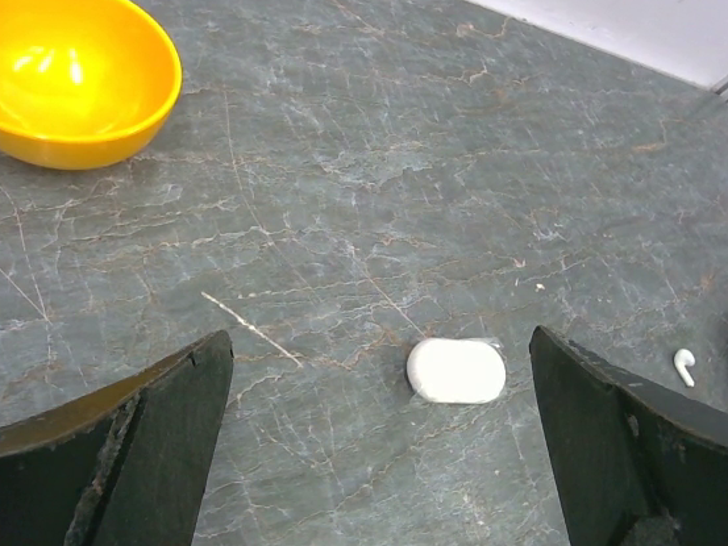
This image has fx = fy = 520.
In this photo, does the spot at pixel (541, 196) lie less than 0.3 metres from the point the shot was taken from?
no
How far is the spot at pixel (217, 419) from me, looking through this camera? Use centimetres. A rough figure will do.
about 14 centimetres
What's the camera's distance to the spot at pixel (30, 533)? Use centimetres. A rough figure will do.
about 7 centimetres
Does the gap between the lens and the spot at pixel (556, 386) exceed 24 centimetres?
no
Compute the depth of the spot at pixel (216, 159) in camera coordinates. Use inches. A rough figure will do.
about 13 inches
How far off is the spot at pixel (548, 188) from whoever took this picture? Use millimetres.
about 467 millimetres
